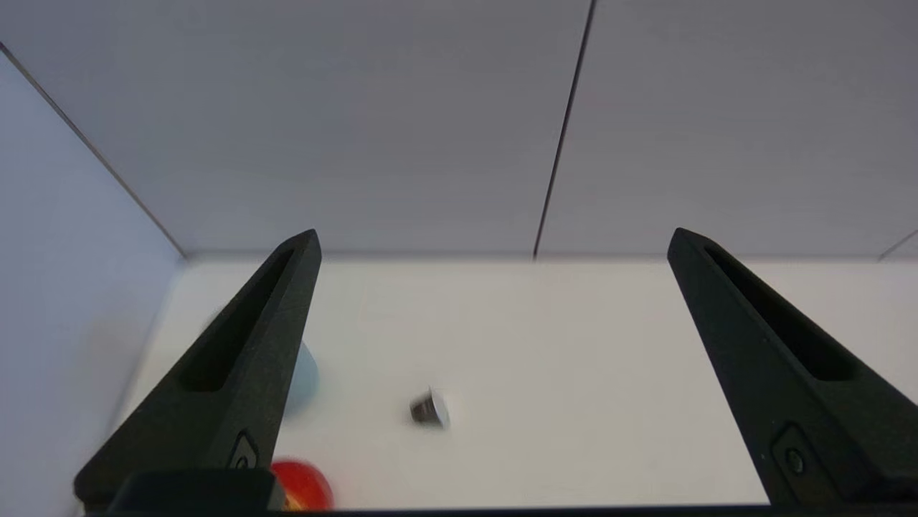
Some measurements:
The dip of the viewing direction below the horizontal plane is 55 degrees.
